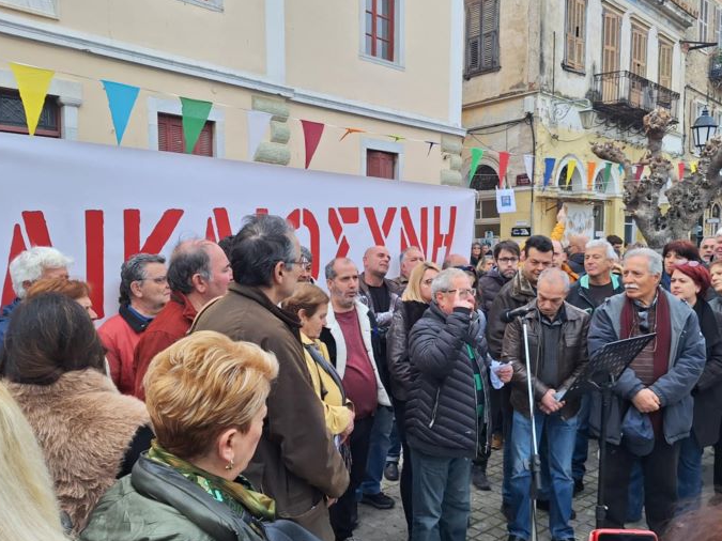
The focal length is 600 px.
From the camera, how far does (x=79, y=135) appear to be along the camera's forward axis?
7.22 meters

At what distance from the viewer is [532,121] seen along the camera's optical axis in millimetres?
15303

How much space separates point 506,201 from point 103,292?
6.77 meters

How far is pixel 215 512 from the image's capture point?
1.28 metres

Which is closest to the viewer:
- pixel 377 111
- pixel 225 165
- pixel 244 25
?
pixel 225 165

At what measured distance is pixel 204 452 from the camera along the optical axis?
1.47 metres

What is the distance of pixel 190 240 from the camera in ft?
11.3

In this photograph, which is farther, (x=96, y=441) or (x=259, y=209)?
(x=259, y=209)

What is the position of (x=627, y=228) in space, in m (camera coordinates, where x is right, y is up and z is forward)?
(8.17, 1.29, 18.21)

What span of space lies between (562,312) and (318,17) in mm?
7553

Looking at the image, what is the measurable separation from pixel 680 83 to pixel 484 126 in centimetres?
908

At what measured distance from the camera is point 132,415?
5.72 feet

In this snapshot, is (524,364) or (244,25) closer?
(524,364)

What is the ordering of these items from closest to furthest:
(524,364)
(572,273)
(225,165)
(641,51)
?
(524,364) → (225,165) → (572,273) → (641,51)

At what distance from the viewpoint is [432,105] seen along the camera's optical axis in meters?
11.6

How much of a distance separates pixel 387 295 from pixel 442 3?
8473 mm

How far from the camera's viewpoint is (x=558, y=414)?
362 centimetres

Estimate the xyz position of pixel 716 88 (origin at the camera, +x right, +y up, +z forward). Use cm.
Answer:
(1350, 692, 2263)

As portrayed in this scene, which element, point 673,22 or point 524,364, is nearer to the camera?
point 524,364

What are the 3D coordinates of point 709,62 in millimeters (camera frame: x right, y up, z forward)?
(12860, 7660, 21985)

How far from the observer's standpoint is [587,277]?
5.02m

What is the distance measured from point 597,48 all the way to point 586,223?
4945mm

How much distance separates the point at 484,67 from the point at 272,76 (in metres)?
8.98
